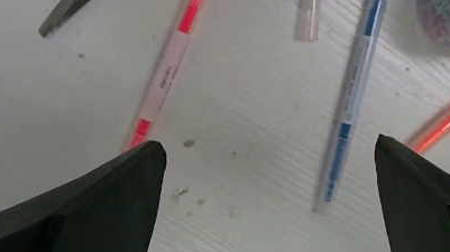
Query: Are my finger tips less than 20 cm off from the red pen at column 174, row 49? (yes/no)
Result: Yes
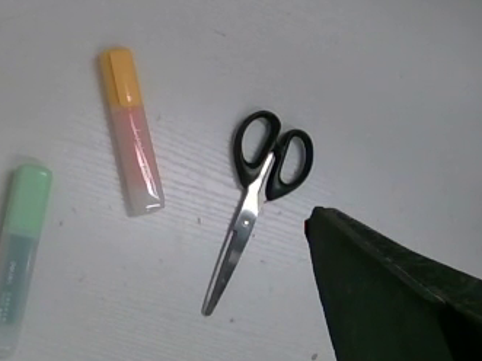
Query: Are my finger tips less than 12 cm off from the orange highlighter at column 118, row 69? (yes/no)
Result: No
